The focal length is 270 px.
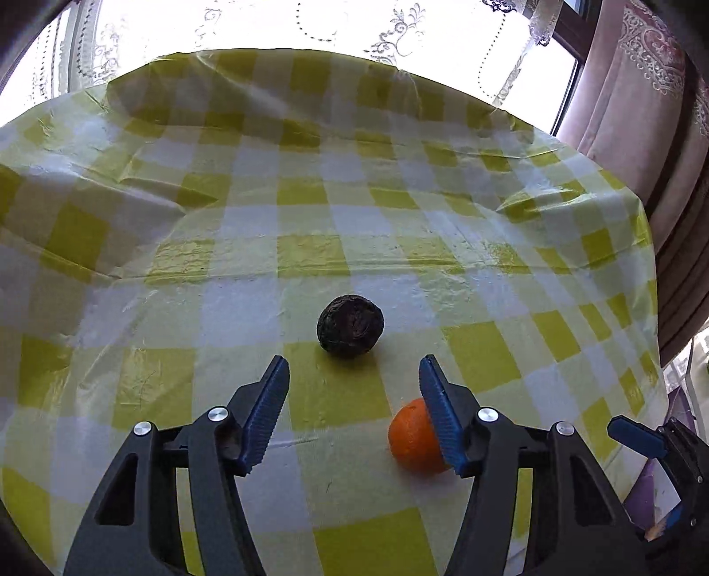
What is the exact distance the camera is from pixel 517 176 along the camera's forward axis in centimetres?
38.6

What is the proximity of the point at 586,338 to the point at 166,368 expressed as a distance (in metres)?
0.387

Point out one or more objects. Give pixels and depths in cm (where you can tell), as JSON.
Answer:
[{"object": "orange", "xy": [412, 437], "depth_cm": 11.2}, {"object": "purple-rimmed box", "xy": [656, 496]}, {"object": "dark wrinkled fruit", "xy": [350, 327], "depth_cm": 15.6}, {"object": "yellow-checked tablecloth", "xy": [310, 248], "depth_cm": 22.9}]

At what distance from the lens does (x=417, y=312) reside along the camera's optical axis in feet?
0.668

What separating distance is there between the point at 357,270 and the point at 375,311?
0.223 ft

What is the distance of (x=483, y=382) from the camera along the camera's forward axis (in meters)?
0.171

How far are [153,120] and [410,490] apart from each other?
18.69 inches

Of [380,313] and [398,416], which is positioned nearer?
[398,416]

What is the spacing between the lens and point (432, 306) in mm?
211

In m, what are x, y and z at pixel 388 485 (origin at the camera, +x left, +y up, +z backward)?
(-0.017, -0.101, -0.118)

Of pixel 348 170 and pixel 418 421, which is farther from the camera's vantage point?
pixel 348 170

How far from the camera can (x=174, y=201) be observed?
0.734 ft

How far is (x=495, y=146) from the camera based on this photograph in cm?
41.5

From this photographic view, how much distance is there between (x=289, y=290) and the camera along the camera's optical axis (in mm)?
195

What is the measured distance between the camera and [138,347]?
13.6 cm

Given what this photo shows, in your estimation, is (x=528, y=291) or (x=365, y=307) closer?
(x=365, y=307)

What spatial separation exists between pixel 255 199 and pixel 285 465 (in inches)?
9.97

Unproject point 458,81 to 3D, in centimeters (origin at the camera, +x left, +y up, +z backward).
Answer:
(-19.1, 39.9, -37.2)
